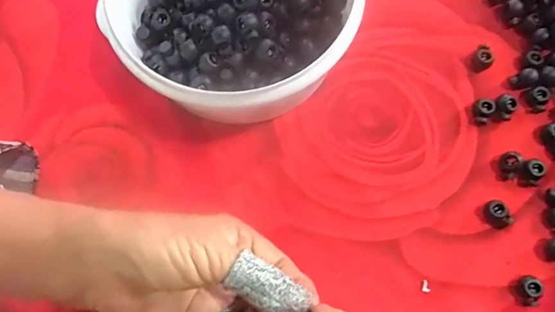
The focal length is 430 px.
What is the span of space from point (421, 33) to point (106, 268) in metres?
0.280

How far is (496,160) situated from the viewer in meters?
0.309

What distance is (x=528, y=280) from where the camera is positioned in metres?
0.277

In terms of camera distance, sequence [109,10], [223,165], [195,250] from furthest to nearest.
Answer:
1. [223,165]
2. [109,10]
3. [195,250]

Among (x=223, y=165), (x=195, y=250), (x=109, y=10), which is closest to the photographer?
(x=195, y=250)

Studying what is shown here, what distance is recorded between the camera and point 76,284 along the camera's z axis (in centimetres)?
22.0

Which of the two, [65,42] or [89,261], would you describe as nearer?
[89,261]

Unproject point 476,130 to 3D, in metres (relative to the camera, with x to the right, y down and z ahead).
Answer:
(0.147, -0.019, 0.317)

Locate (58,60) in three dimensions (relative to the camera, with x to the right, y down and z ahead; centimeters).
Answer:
(-17.2, -7.6, 33.8)

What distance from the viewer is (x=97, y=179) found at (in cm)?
31.3

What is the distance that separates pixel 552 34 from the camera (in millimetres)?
320

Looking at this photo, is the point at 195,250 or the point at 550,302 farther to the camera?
the point at 550,302

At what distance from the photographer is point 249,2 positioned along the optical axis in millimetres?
281

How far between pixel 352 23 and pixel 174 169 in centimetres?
16.0

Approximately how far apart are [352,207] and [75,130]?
213 millimetres

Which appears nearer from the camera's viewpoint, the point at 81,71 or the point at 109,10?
the point at 109,10

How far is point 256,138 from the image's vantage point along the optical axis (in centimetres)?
31.8

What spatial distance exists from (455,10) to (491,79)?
0.209 feet

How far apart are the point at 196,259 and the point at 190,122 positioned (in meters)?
0.132

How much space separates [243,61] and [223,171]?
0.080 metres

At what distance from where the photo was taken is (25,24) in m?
0.341

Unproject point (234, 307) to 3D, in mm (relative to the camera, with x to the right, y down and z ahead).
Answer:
(-26, 91, 258)

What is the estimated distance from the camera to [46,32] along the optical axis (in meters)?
0.341
